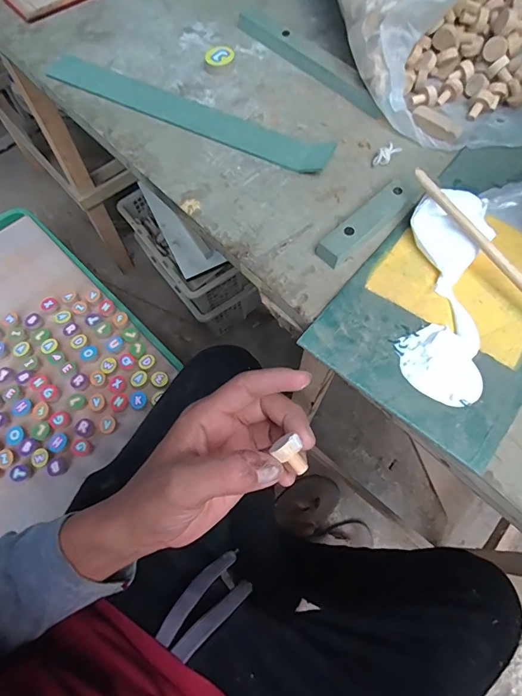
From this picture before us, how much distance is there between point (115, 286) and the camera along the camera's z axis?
4.116 feet

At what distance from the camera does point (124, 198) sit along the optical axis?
1.016 m

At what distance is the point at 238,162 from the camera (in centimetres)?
36.7

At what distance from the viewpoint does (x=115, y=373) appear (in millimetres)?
756

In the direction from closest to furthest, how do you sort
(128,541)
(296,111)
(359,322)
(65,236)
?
(128,541)
(359,322)
(296,111)
(65,236)

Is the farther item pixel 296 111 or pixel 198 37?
pixel 198 37

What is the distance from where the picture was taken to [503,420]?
0.890ft

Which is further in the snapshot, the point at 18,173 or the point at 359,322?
the point at 18,173

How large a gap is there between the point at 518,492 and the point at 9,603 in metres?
0.351

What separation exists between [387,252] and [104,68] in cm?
34.0

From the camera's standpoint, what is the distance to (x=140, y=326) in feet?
2.701

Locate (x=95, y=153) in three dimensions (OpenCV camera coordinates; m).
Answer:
(-0.394, -0.461, 0.969)

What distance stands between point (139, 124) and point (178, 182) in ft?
0.265

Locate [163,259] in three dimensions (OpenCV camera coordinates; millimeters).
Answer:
(-225, -204, 942)

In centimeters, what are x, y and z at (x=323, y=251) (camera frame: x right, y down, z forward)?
(4.9, -7.5, 31.9)

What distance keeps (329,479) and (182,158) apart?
827 millimetres

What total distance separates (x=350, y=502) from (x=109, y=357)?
649 mm

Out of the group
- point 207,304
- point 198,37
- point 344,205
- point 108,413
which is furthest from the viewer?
point 207,304

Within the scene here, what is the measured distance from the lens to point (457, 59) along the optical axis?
1.312 ft

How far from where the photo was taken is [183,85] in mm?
407

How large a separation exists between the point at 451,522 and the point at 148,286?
101.7cm

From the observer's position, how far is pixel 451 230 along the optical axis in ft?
1.032

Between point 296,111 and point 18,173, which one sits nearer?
point 296,111
